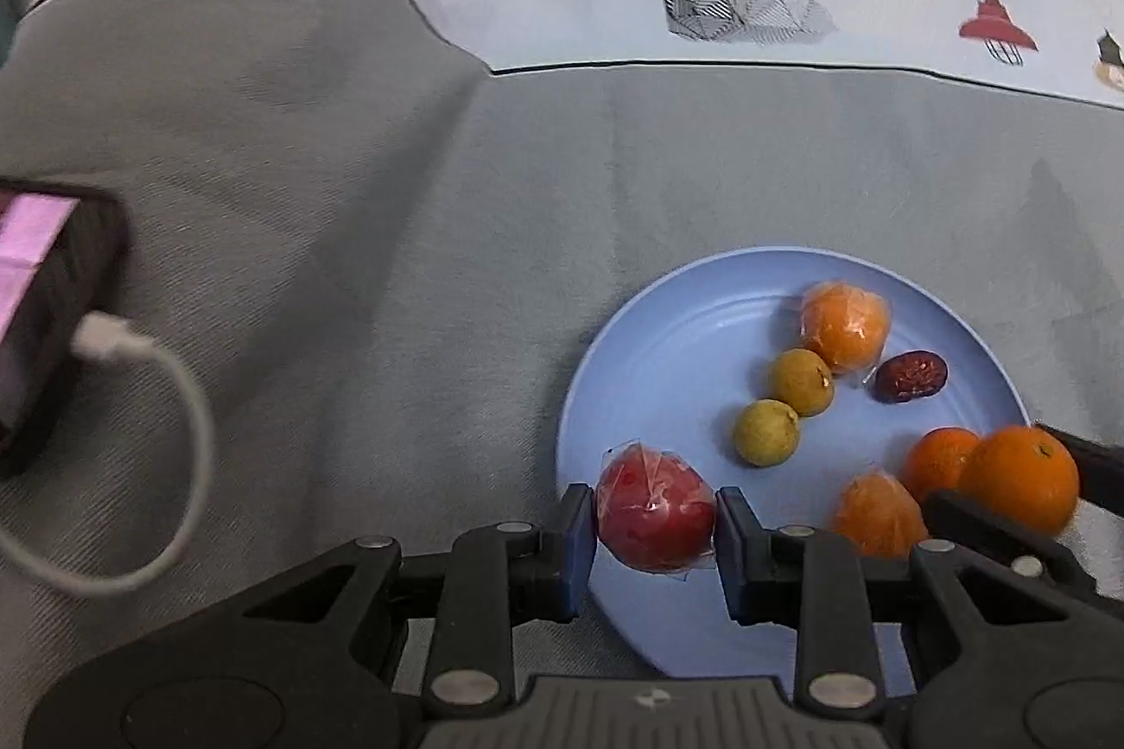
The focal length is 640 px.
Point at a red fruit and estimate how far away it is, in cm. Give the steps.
Pixel: (654, 503)
Edges: (655, 450), (655, 571)
Apparent size = 571 − 450 = 121 px
Actual size ≈ 2.8 cm
Depth = focal length × actual size / apparent size = 640 × 2.8 / 121 = 14.8 cm
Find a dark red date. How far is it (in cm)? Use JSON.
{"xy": [917, 374], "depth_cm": 26.3}
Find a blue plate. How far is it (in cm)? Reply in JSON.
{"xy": [677, 363], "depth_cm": 26.9}
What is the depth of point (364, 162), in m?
0.236
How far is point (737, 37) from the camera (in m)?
0.411
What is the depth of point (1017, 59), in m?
0.428
